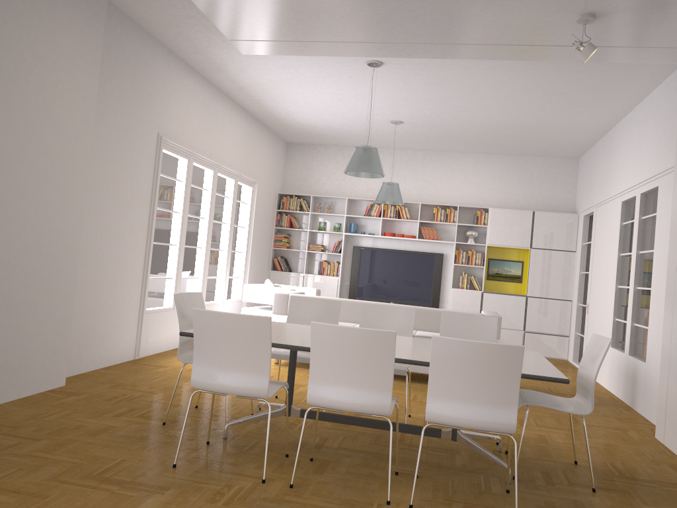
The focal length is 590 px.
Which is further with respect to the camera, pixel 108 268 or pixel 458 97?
pixel 458 97

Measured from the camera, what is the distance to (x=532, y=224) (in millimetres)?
10090

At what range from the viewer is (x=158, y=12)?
565 centimetres

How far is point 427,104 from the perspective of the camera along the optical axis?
7.87 metres

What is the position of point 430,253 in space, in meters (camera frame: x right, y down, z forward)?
(1.66, 0.20, 10.61)

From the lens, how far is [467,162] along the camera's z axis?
1072 cm

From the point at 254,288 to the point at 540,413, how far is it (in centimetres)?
435

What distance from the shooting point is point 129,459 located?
3.44 m

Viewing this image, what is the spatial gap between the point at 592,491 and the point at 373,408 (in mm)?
1577

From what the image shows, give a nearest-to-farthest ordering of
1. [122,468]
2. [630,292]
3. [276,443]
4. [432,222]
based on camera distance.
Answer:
[122,468]
[276,443]
[630,292]
[432,222]

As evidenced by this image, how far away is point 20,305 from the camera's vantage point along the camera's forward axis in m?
4.43

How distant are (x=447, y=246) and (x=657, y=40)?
20.0 feet

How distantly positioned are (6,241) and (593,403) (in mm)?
4159

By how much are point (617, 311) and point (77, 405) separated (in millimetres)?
6226

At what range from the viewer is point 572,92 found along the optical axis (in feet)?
22.4

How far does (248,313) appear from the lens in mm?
8465

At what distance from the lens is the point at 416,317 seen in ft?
21.6

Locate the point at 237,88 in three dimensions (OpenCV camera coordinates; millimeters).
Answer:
(-1384, -2082, 7993)

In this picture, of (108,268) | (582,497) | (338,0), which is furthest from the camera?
(108,268)

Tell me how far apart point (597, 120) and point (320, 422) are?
227 inches

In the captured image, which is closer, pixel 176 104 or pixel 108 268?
pixel 108 268

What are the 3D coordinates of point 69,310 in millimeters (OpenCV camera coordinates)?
(-2294, 587, 5003)

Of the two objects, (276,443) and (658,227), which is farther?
(658,227)
